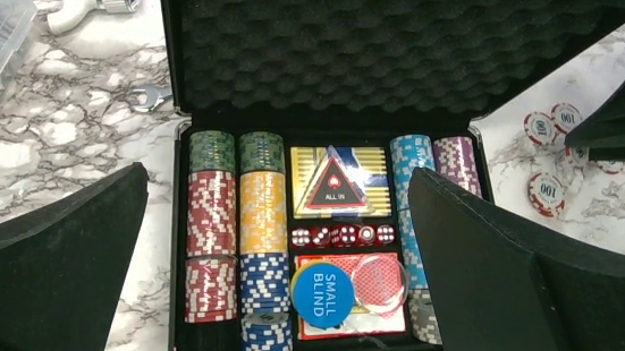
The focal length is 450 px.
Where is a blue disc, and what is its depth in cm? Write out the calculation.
Location: (323, 291)
Opposite edges: (323, 262), (323, 328)
Apparent span = 328 - 262 = 66 px
Actual span ≈ 5.1 cm
Distance from the camera = focal length · actual span / apparent span = 450 · 5.1 / 66 = 34.8 cm
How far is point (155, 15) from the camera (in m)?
0.46
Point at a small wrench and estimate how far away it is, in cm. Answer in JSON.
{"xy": [153, 97], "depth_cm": 42.7}
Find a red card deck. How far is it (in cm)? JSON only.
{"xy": [352, 325], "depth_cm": 36.3}
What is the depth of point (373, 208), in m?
0.40
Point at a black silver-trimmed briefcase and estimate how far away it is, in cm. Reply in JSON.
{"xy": [383, 27], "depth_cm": 29.9}
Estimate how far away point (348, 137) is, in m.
0.42
